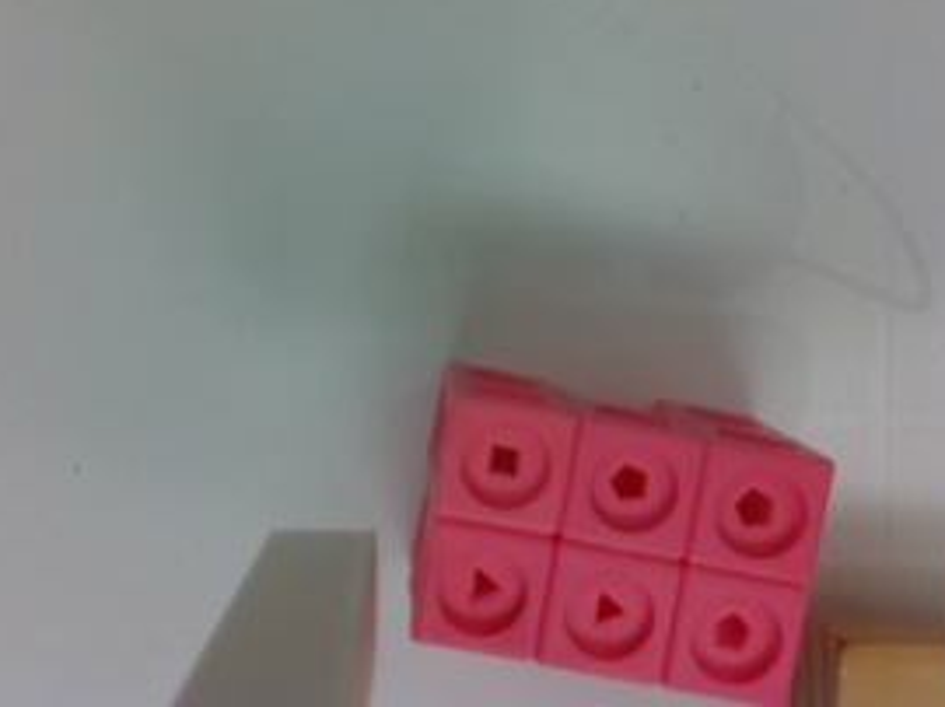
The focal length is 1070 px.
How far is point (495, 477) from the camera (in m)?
0.166
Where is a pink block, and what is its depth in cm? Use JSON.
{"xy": [610, 600], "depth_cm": 16.8}
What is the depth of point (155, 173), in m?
0.198
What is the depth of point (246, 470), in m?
0.201
